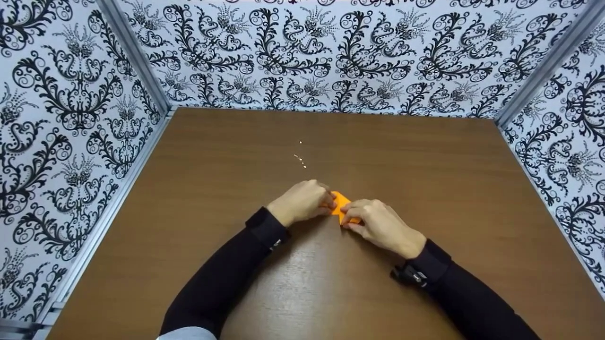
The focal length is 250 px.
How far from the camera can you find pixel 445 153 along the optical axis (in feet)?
2.65

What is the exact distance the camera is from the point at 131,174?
77.2 centimetres

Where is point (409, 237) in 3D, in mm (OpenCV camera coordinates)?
(212, 135, 483)

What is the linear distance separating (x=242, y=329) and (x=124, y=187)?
0.56 meters

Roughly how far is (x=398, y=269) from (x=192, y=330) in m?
0.40

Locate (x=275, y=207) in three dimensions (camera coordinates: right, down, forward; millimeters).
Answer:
(-52, 81, 504)

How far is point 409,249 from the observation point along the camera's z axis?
1.553 feet

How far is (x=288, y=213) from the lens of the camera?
0.50m

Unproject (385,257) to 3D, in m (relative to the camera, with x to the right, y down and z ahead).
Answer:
(0.190, 0.201, 0.555)

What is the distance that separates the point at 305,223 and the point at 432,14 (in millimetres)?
615

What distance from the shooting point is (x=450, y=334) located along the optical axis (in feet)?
1.50

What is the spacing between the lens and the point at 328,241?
575 millimetres

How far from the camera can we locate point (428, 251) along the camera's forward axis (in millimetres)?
464

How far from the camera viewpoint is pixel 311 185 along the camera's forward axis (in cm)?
54.5

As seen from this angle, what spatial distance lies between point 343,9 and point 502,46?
455 mm

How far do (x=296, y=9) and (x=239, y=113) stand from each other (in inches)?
16.18

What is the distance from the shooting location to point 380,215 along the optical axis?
1.660ft
